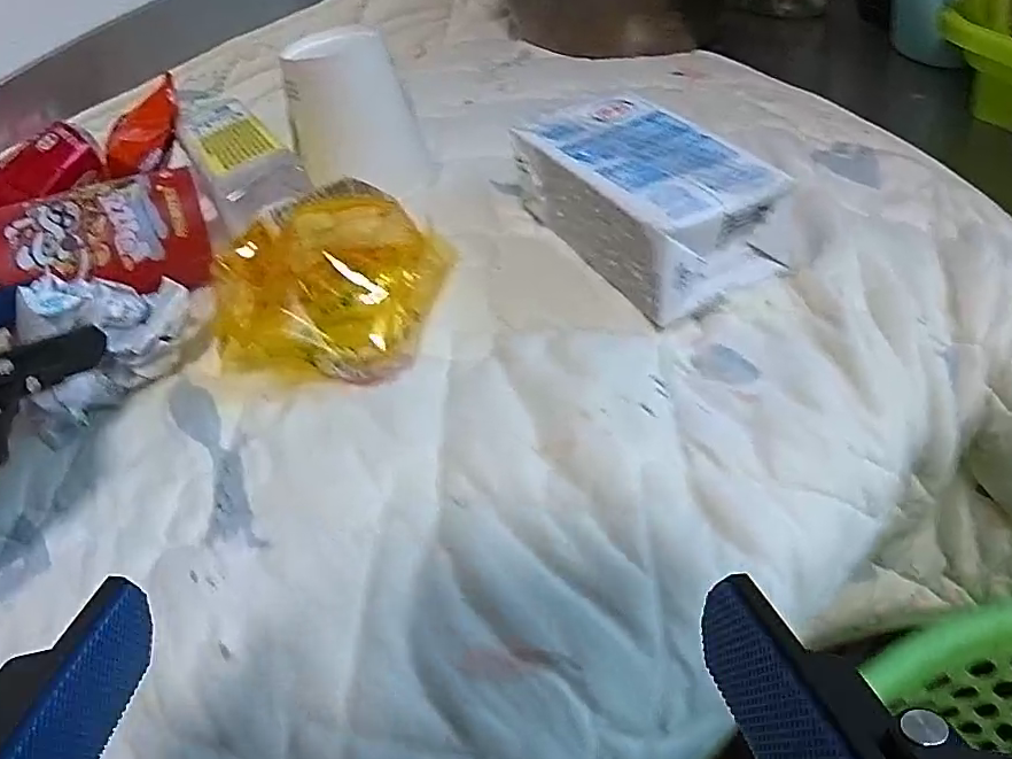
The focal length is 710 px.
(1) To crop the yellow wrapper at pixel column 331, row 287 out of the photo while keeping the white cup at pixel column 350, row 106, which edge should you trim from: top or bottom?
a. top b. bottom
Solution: b
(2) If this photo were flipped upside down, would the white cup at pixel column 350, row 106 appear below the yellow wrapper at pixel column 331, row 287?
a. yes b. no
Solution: a
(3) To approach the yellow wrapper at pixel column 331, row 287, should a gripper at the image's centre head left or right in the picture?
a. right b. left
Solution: b
